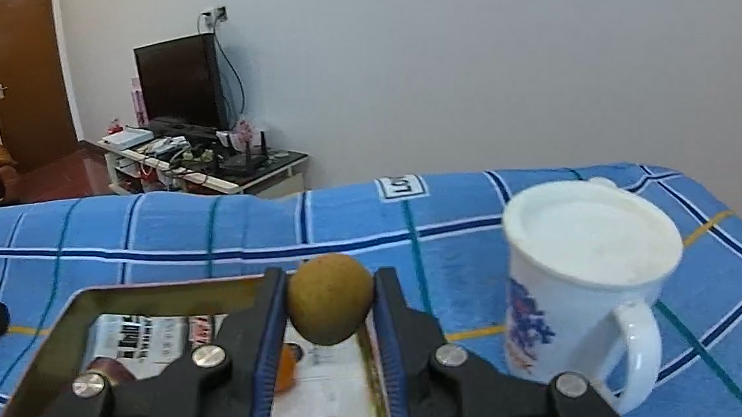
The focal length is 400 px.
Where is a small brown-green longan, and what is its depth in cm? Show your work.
Location: (330, 298)
Edges: (330, 253), (330, 344)
Size in the image = 344 - 253 = 91 px
Actual size: about 2.6 cm
Distance from the camera = focal length * actual size / size in the image = 400 * 2.6 / 91 = 11.4 cm
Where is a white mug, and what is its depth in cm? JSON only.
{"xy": [585, 288], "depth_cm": 13.7}
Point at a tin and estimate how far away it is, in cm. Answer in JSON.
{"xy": [43, 360], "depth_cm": 18.1}
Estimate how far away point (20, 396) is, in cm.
14.9
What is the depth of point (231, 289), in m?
0.252
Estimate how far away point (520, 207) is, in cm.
19.3
